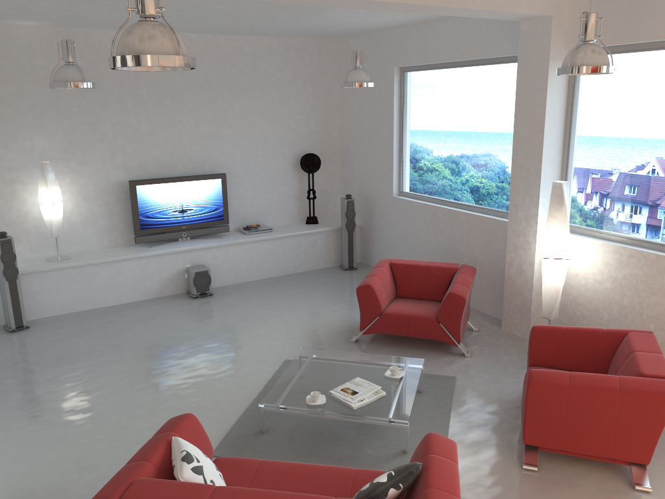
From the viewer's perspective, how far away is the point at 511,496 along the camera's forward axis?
3.81 meters

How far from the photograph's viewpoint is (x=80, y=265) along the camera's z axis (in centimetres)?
725

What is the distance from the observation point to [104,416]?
4873 mm

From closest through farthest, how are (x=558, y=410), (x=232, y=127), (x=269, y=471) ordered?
(x=269, y=471) → (x=558, y=410) → (x=232, y=127)

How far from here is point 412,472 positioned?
117 inches

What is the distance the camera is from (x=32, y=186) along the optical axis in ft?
24.2

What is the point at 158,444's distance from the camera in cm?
322

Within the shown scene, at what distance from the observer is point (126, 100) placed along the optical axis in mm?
7718

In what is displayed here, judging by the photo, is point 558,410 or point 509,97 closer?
point 558,410

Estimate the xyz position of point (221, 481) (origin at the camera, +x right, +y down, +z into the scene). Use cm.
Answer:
(-62, 129, 320)

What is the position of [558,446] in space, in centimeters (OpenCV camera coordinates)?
(160, 139, 406)

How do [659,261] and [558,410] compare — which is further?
[659,261]

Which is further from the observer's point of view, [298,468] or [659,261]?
[659,261]

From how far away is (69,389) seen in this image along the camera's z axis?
536 centimetres

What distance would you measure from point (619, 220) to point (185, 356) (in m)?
4.53

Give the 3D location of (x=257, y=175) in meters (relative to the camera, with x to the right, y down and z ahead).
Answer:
(-1.16, -1.15, 8.88)

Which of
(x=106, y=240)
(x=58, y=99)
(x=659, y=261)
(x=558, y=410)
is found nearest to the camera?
(x=558, y=410)

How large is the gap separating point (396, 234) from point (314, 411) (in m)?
4.51

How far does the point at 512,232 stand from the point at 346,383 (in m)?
2.73

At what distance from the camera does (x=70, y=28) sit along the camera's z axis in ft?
23.7

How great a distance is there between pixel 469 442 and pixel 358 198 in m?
5.37

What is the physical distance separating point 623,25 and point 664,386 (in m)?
3.17

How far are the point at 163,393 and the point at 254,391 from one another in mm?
829
